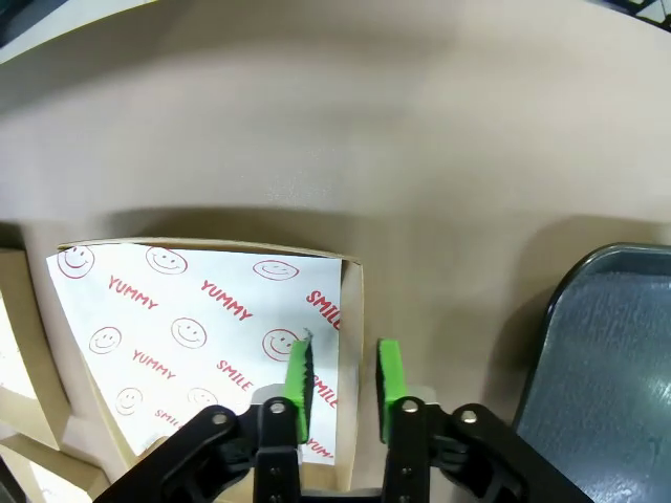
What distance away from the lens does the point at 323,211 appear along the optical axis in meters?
0.146

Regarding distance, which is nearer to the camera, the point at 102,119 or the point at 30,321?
the point at 102,119

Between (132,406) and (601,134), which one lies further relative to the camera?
(132,406)

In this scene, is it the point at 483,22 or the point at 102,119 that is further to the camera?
the point at 102,119

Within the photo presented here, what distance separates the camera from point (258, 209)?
14.8 cm

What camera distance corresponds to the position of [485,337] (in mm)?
155

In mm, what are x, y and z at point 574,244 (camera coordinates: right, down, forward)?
(98, -7, 138)

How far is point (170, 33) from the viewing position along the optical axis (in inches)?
5.02

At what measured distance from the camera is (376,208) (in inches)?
5.61

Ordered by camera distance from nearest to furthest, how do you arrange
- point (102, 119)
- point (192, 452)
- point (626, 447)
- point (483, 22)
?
point (192, 452)
point (483, 22)
point (102, 119)
point (626, 447)

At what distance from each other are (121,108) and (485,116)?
0.152 m

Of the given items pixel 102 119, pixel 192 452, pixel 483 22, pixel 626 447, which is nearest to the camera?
pixel 192 452

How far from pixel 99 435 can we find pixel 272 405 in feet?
0.669

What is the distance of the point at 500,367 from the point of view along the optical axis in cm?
16.0

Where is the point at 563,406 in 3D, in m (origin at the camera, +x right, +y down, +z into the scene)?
(0.114, 0.074, 0.161)

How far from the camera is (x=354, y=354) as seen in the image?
161 millimetres

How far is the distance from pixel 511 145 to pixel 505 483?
0.115m

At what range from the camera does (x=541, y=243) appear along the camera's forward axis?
14.0 cm

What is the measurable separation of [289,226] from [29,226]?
0.512 ft

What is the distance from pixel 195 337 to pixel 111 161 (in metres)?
0.090

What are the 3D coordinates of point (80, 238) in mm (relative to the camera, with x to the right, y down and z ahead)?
(-131, -11, 161)

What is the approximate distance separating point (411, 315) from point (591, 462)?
0.160 meters

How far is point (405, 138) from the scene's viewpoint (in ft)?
0.438
